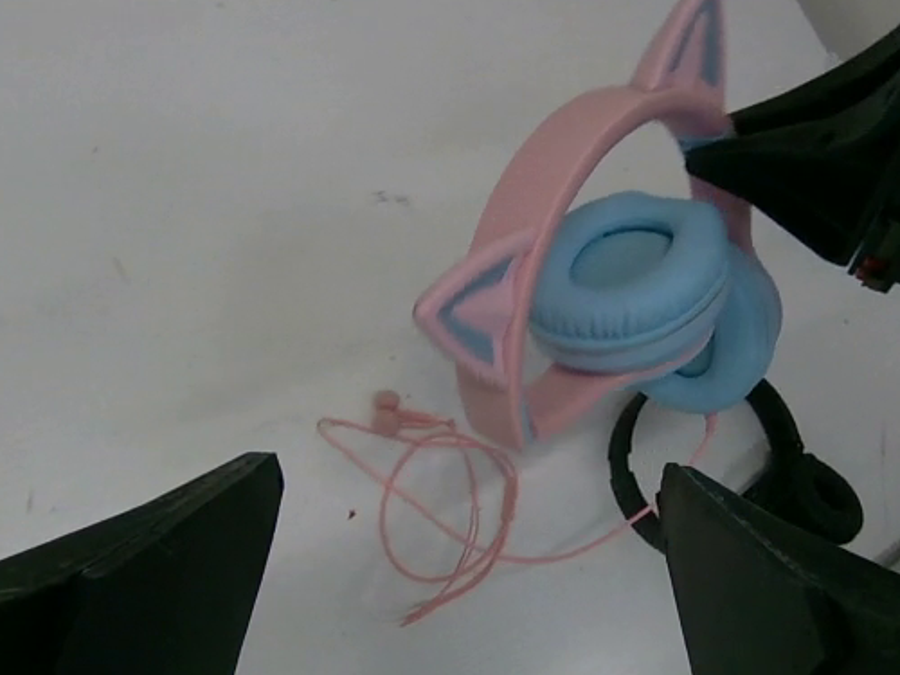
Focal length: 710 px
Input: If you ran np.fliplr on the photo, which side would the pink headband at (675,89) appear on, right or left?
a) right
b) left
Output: b
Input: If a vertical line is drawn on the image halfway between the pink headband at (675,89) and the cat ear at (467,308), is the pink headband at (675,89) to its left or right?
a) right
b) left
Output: a
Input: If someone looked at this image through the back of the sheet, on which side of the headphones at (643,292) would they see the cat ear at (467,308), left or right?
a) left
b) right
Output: b
